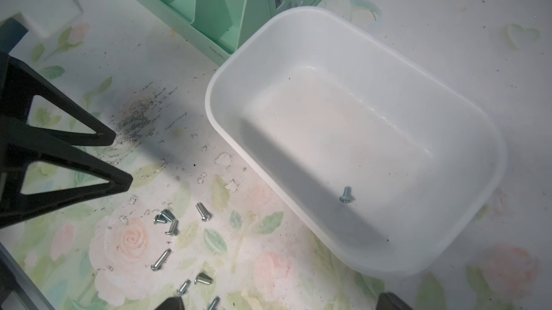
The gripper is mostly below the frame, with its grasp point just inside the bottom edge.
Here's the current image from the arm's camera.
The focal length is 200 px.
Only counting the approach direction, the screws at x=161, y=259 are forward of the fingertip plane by 0.113 metres.
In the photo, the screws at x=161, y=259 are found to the left of the gripper.
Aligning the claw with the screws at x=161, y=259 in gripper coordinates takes 0.131 metres to the left and 0.090 metres down.
